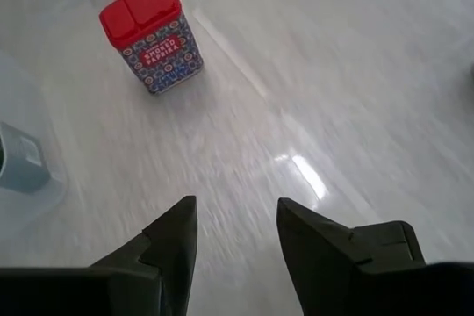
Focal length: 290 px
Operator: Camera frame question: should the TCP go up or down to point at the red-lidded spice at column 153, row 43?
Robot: To point right at the red-lidded spice at column 153, row 43, the image-frame shift for the gripper is up.
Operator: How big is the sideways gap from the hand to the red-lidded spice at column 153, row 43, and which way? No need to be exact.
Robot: With respect to the gripper tips, the lateral displacement of the red-lidded spice at column 153, row 43 is 6 centimeters left.
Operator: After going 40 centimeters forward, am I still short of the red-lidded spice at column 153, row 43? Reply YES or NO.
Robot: NO
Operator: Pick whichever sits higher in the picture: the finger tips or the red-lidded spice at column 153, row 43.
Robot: In the picture, the red-lidded spice at column 153, row 43 appears higher than the finger tips.
